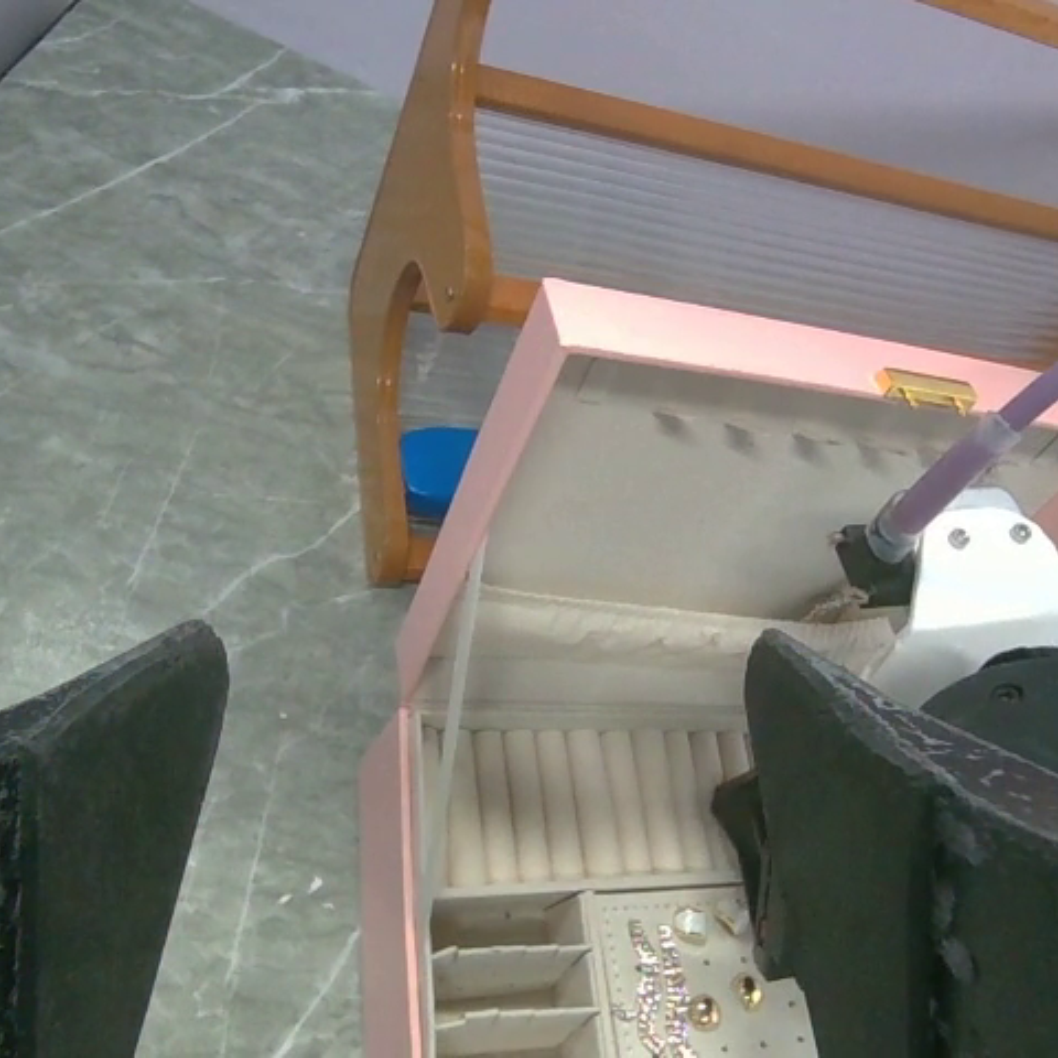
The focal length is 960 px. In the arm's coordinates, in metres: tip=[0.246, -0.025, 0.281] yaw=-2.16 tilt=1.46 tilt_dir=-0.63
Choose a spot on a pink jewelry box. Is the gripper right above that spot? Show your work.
Pink jewelry box: at (697, 435)
Where the gripper would land: (247, 934)
Offset right in the picture ≈ 0.090 m
Offset up in the picture ≈ 0.119 m
Picture right, in the arm's axes = (cos(yaw), sin(yaw)) = (cos(-2.16), sin(-2.16)) = (-0.556, -0.831)
Picture up, in the arm's axes = (-sin(yaw), cos(yaw)) = (0.831, -0.556)
Move = offset right · picture right + offset up · picture up = 0.090 · (-0.556, -0.831) + 0.119 · (0.831, -0.556) = (0.049, -0.141) m
Goal = tip + move = (0.246, -0.025) + (0.049, -0.141) = (0.295, -0.166) m
Length of the move = √(0.049² + (-0.141)²) = 0.149 m
Lined up (within 0.02 m)? 0.149 ≥ 0.02, so no
